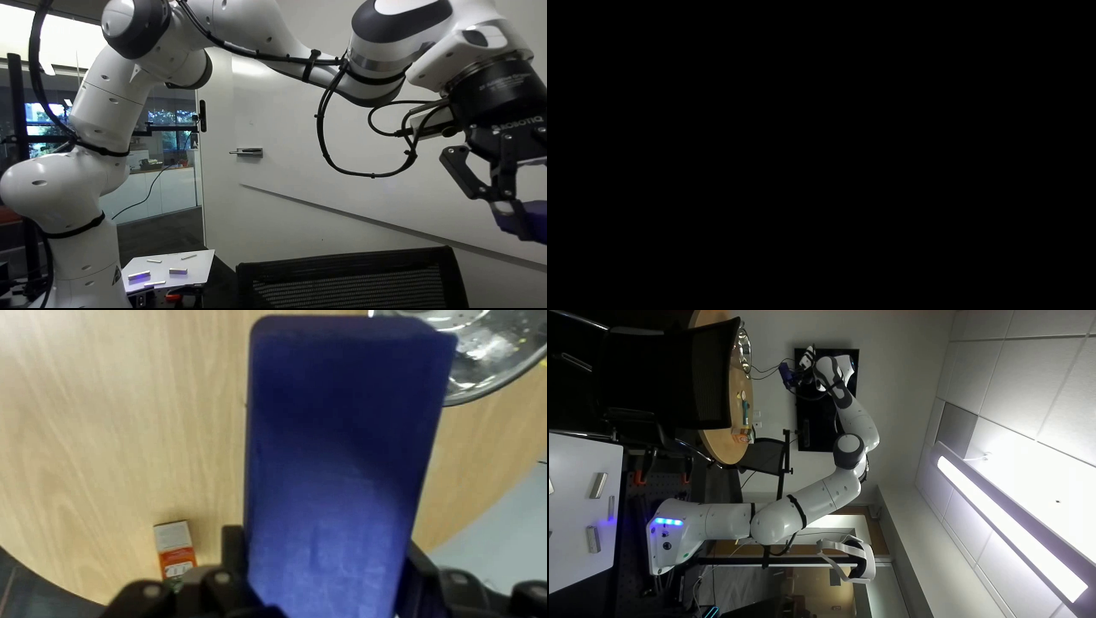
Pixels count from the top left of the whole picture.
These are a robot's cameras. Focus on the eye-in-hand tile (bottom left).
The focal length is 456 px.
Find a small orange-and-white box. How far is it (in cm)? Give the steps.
Pixel: (176, 554)
Edges: (158, 553), (192, 546)
Apparent size = sqrt((192 - 158)^2 + (553 - 546)^2) = 35 px
Actual size ≈ 4.8 cm
Depth = focal length * actual size / apparent size = 456 * 4.8 / 35 = 62.5 cm
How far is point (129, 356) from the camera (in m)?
0.50
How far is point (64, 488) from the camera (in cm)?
58.5
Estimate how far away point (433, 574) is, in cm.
13.0
